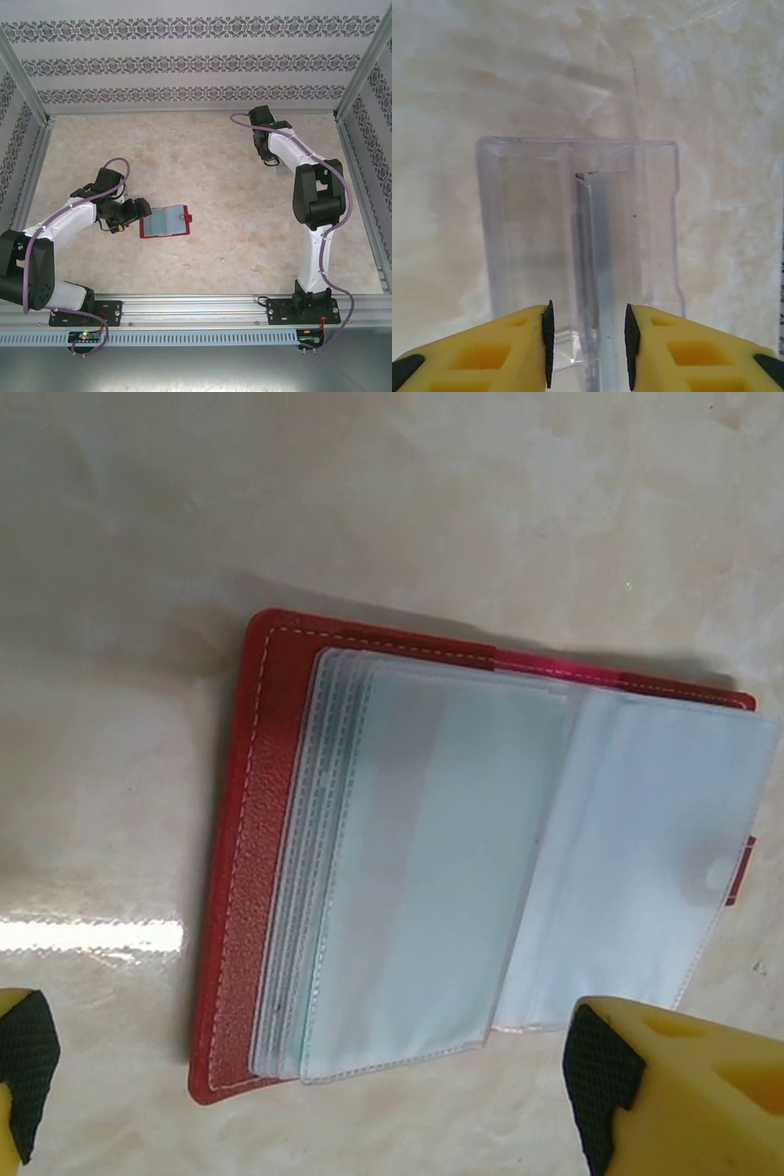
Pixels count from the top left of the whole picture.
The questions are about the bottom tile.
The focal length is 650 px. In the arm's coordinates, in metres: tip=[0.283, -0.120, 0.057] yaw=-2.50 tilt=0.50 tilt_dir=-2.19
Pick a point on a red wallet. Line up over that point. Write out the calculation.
Red wallet: pixel (252, 803)
Where the gripper would land: (216, 910)
Offset right in the image ≈ 0.008 m
Offset up in the image ≈ 0.022 m
Image right, in the arm's axes = (cos(yaw), sin(yaw)) = (cos(-2.50), sin(-2.50)) = (-0.801, -0.598)
Image up, in the arm's axes = (-sin(yaw), cos(yaw)) = (0.598, -0.801)
Move = offset right · image right + offset up · image up = 0.008 · (-0.801, -0.598) + 0.022 · (0.598, -0.801) = (0.007, -0.022) m
Goal = tip + move = (0.283, -0.120) + (0.007, -0.022) = (0.290, -0.142) m
Distance to move = √(0.007² + (-0.022)²) = 0.023 m
Lined up before the move (within 0.02 m)? 0.023 ≥ 0.02, so no
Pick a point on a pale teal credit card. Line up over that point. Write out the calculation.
Pale teal credit card: pixel (445, 865)
Where the gripper would land: (216, 910)
Offset right in the image ≈ 0.050 m
Offset up in the image ≈ 0.002 m
Image right, in the arm's axes = (cos(yaw), sin(yaw)) = (cos(-2.50), sin(-2.50)) = (-0.801, -0.598)
Image up, in the arm's axes = (-sin(yaw), cos(yaw)) = (0.598, -0.801)
Move = offset right · image right + offset up · image up = 0.050 · (-0.801, -0.598) + 0.002 · (0.598, -0.801) = (-0.039, -0.032) m
Goal = tip + move = (0.283, -0.120) + (-0.039, -0.032) = (0.244, -0.152) m
Distance to move = √((-0.039)² + (-0.032)²) = 0.050 m
Lined up before the move (within 0.02 m)? 0.050 ≥ 0.02, so no
